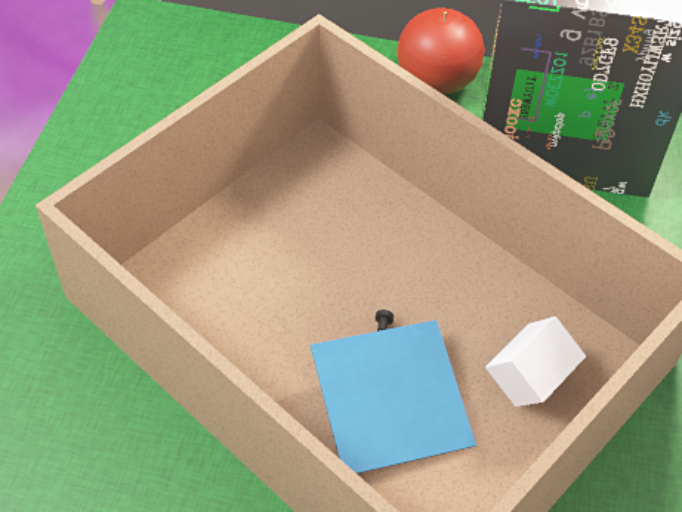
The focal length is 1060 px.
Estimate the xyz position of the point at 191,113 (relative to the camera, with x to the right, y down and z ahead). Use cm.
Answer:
(-12.0, -11.4, 84.8)

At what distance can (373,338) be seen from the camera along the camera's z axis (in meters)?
0.828

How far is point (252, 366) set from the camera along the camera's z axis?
0.843 m

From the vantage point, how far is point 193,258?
90.5cm

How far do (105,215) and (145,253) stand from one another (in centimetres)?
7.4

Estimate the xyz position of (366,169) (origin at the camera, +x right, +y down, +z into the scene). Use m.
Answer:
(0.023, -0.079, 0.967)

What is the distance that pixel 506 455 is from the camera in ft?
2.629

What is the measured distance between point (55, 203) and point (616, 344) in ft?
1.486

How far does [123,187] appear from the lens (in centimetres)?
83.8

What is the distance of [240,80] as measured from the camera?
0.872 metres

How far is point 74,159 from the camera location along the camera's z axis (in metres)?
0.973

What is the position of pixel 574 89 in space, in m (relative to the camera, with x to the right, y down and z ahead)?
(0.192, -0.137, 0.868)

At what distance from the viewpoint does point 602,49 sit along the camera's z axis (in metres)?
0.830

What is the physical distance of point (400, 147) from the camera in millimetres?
936
